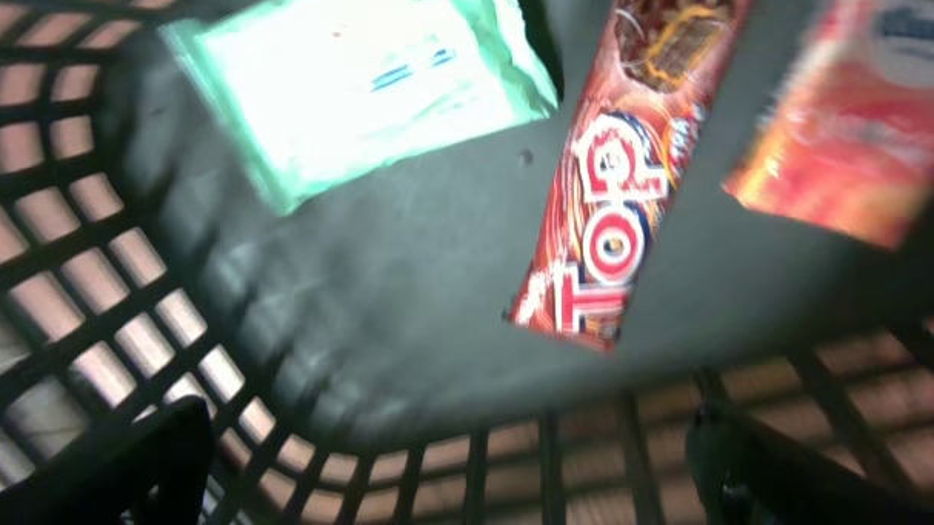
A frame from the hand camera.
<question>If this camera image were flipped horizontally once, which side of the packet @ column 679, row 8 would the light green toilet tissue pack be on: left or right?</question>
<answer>right</answer>
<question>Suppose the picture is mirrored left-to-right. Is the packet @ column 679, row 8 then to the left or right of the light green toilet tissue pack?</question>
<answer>left</answer>
